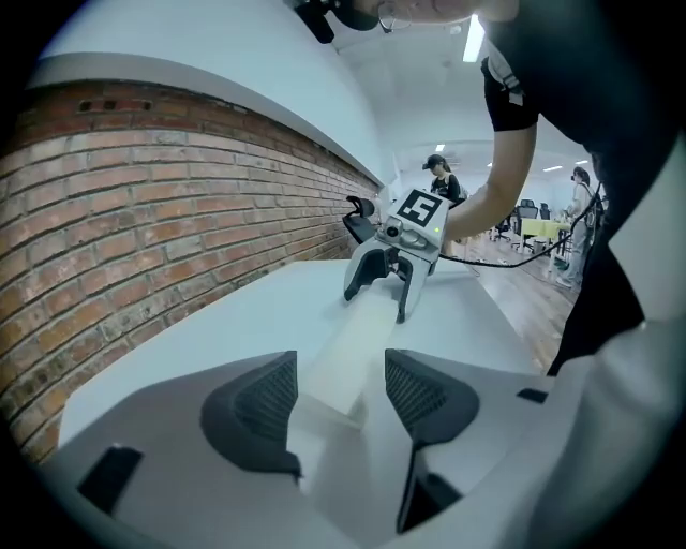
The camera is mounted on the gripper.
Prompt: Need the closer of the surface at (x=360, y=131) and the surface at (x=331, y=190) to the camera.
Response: the surface at (x=331, y=190)

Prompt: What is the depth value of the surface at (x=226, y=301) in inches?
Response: roughly 13.9 inches

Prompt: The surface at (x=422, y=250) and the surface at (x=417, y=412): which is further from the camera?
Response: the surface at (x=422, y=250)

